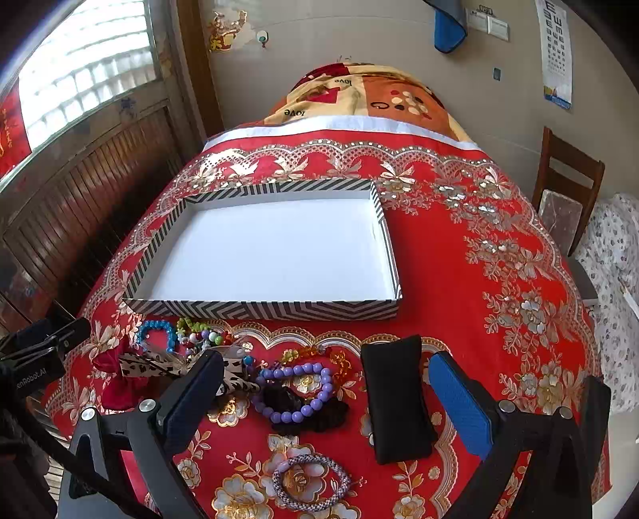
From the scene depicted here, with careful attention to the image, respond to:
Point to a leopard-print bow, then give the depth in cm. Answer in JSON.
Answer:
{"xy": [160, 365], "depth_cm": 18.1}

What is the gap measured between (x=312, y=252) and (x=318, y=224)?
0.187 ft

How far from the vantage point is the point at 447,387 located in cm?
8.8

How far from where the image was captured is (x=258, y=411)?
0.183 meters

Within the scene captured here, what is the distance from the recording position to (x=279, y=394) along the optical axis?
187 millimetres

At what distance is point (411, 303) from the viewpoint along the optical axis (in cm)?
25.5

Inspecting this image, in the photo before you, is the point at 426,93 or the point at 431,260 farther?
the point at 426,93

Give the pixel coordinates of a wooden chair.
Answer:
(567, 192)

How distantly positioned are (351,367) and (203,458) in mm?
168

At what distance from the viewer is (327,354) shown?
0.744ft

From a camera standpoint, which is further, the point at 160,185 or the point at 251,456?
the point at 160,185

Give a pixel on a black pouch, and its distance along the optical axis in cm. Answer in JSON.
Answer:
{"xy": [395, 399], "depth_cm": 17.2}

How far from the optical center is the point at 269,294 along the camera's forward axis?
0.273 metres

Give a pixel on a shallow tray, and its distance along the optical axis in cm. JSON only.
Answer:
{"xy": [260, 310], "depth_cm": 22.9}

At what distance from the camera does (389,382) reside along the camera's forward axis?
0.182m

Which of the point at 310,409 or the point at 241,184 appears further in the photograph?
the point at 241,184

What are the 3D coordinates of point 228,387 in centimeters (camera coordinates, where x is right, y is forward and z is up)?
(-7.6, 17.8, -8.5)

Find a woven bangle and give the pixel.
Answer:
(312, 481)

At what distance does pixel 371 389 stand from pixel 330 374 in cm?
3.9

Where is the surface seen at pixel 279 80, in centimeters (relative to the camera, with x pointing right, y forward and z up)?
(-14.5, 63.0, 70.2)

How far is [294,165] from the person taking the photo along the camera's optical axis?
45.9 centimetres

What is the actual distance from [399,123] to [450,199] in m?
0.235

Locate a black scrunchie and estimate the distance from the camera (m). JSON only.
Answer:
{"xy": [320, 415], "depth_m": 0.181}
